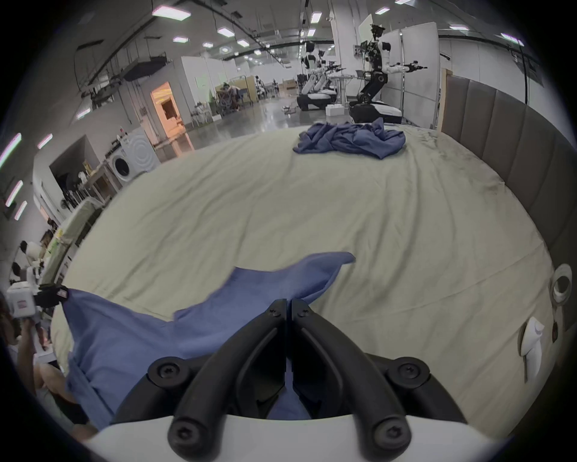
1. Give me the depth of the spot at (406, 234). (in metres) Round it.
approximately 0.23 m
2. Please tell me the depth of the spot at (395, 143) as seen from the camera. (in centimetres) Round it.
approximately 41 cm
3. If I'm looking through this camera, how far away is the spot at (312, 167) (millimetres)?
approximately 400 mm
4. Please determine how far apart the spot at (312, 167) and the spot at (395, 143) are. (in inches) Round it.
approximately 11 in
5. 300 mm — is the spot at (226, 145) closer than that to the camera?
no
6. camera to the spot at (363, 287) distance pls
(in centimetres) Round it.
approximately 19 cm
